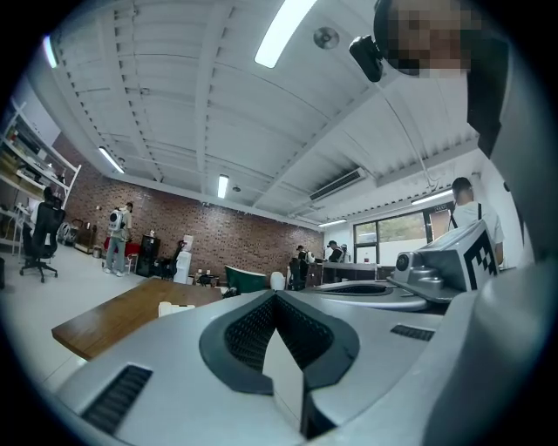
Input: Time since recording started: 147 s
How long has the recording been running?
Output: It has been running for 147 s.
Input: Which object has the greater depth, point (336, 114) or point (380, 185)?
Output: Point (380, 185).
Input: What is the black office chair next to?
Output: The white shelves on the left
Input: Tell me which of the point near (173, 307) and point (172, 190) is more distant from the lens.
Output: Point (172, 190).
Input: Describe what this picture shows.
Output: A fisheye view from a gripper shows a large room with a brick wall, a white ceiling with strip lights, a wooden table and several people in the background.
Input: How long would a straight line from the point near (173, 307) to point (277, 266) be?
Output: 4.10 m.
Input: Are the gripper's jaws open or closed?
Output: The gripper looks closed, or nearly so, around a thin pale piece.
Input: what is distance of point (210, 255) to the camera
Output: 3.42 m.
